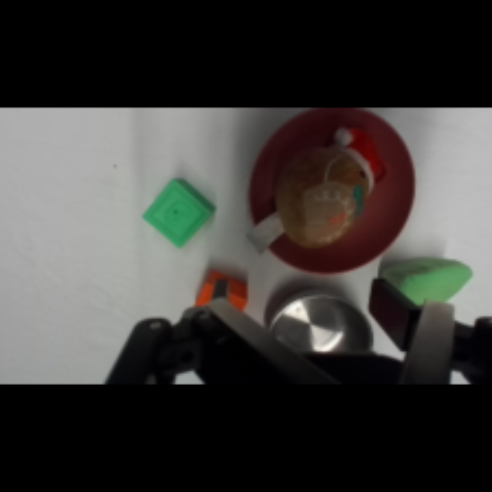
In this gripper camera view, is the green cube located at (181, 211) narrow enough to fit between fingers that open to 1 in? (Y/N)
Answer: N
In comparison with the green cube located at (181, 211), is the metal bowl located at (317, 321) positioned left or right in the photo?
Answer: right
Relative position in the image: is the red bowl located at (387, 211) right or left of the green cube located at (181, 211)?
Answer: right
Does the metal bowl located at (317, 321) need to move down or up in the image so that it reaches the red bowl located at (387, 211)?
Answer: up
